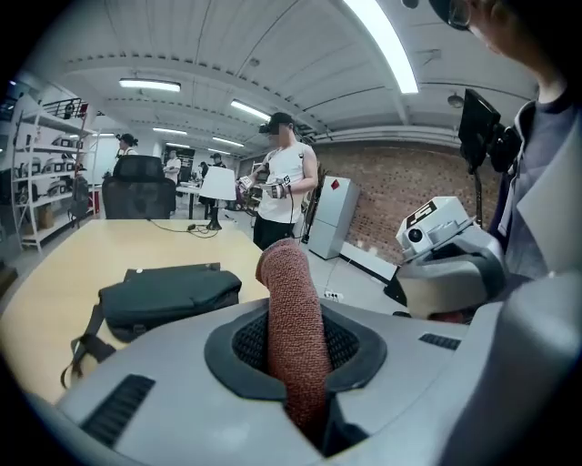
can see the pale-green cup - no
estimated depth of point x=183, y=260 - 0.43 meters
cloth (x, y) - x=294, y=337
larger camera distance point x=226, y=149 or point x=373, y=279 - point x=226, y=149
